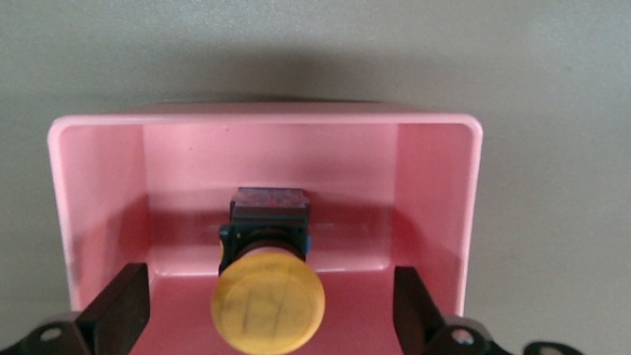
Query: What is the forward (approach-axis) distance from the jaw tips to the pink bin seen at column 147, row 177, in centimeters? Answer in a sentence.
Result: Measured along the approach axis, the fingertips are short of the pink bin seen at column 147, row 177 by 4.5 centimeters.
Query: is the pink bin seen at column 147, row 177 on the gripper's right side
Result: no
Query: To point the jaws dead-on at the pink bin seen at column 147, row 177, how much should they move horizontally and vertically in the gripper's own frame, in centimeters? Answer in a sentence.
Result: Aligning the claw with the pink bin seen at column 147, row 177 in the gripper's own frame takes 6.5 centimeters to the left and 2.9 centimeters up.
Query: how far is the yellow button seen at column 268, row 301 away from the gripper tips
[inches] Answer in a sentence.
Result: From the fingertips, the distance to the yellow button seen at column 268, row 301 comes to 1.1 inches.
